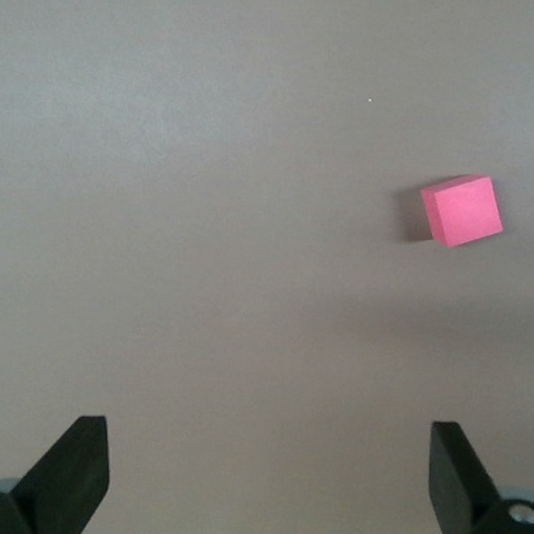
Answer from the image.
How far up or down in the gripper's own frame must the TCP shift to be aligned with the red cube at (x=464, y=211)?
up by 62 millimeters
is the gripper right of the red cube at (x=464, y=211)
no
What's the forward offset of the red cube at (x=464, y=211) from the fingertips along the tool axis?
about 400 millimeters
